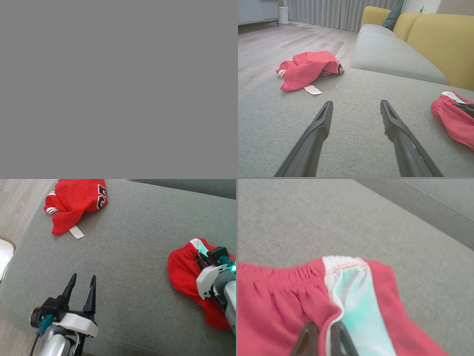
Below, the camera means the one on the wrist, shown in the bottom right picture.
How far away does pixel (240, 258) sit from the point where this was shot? 14.4 centimetres
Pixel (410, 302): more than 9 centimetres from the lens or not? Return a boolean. true
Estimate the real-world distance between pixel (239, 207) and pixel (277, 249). 5.9 centimetres
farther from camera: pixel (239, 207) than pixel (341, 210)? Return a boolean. false
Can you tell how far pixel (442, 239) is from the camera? 26.1 centimetres
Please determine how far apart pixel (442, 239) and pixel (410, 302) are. 12.3 centimetres
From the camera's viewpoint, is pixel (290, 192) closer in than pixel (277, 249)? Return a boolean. false
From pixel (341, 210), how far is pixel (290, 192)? 5.3 centimetres
